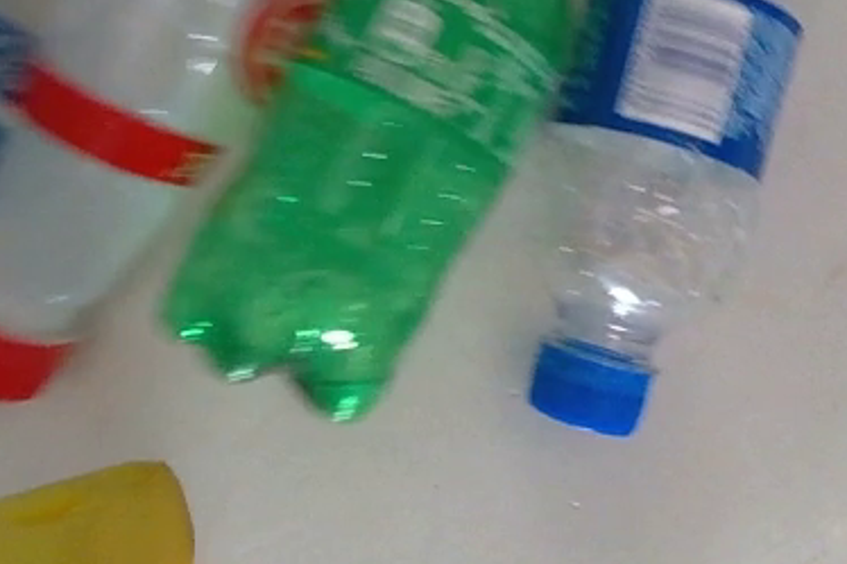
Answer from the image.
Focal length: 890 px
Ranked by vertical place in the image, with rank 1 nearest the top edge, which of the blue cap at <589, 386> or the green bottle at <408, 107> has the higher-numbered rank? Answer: the blue cap
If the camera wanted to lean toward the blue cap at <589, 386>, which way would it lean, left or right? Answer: right
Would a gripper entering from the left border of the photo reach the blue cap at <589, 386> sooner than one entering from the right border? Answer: no
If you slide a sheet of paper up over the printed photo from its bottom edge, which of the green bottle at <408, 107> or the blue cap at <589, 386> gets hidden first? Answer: the blue cap
